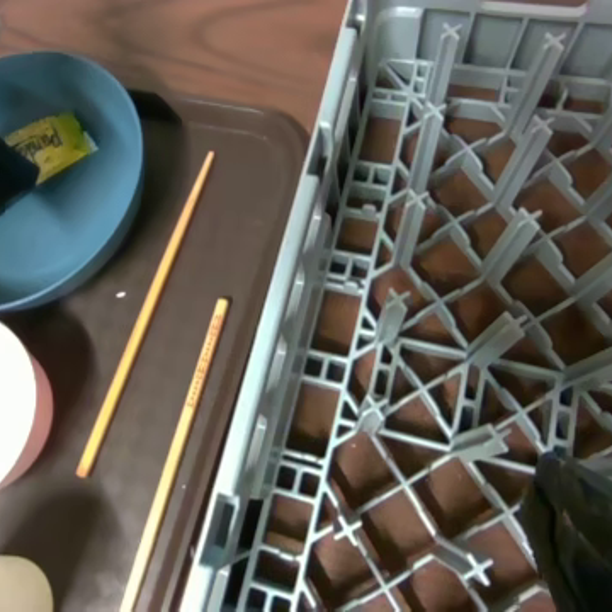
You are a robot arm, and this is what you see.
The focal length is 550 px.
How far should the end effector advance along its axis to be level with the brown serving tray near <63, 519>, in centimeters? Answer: Estimated 18 cm.
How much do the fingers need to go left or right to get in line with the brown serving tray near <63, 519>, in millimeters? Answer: 113 mm left to line up with the brown serving tray near <63, 519>.
